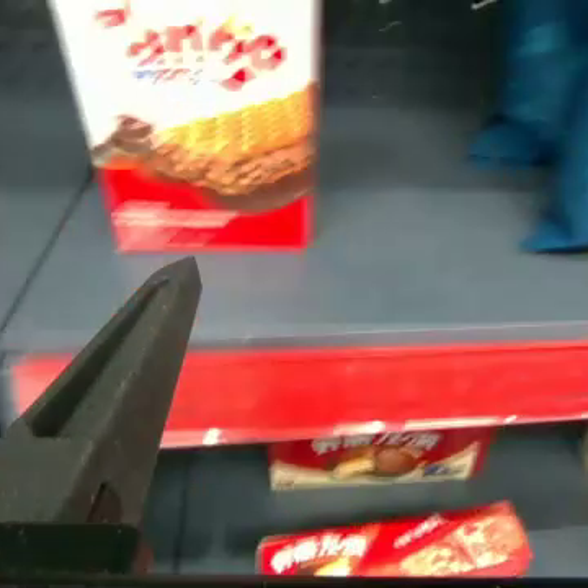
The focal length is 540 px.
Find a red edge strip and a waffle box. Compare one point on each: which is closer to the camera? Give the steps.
Red edge strip: pixel (258, 397), depth ≈ 26.5 cm
Waffle box: pixel (414, 456), depth ≈ 65.1 cm
Compare the depths: 26.5 < 65.1
Answer: red edge strip
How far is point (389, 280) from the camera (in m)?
0.295
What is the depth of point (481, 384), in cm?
27.5
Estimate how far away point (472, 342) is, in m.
0.270
